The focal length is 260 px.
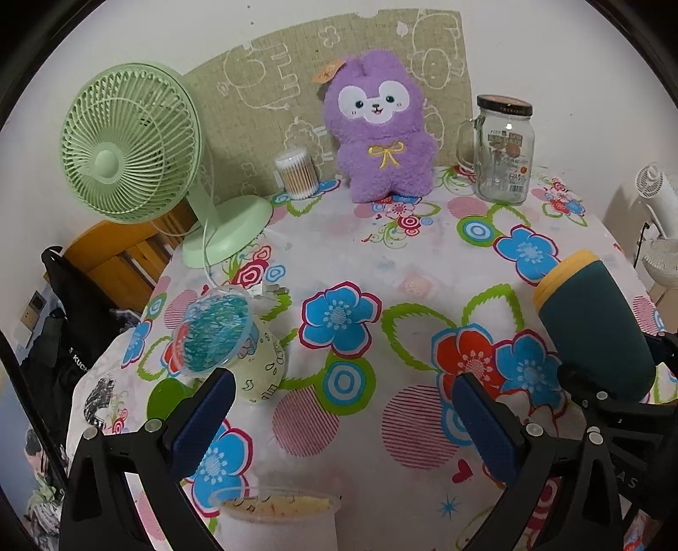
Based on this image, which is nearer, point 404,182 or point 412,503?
point 412,503

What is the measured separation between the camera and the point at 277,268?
306 mm

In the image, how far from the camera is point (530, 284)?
206 millimetres

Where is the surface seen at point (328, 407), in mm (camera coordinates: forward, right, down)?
(186, -10, 85)

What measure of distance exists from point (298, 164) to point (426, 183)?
0.194 meters

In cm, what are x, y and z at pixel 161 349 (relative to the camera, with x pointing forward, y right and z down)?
(26.9, -22.9, 6.8)

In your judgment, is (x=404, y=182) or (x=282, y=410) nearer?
(x=282, y=410)

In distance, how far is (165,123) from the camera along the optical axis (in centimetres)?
17.5

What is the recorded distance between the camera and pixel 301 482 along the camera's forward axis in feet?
0.498

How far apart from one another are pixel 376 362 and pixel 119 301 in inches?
36.70

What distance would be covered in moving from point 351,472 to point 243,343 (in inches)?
4.56

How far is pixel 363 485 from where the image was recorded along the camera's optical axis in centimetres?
14.3

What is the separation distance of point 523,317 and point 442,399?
0.345 feet

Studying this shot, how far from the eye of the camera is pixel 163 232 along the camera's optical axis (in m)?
0.486

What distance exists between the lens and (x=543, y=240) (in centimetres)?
23.4

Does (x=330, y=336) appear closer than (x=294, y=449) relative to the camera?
No

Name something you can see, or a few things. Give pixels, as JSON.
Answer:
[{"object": "green fan", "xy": [126, 148]}, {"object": "clear domed lid", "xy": [237, 343]}, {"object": "lidded tub", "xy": [276, 514]}]

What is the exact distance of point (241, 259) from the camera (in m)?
0.339
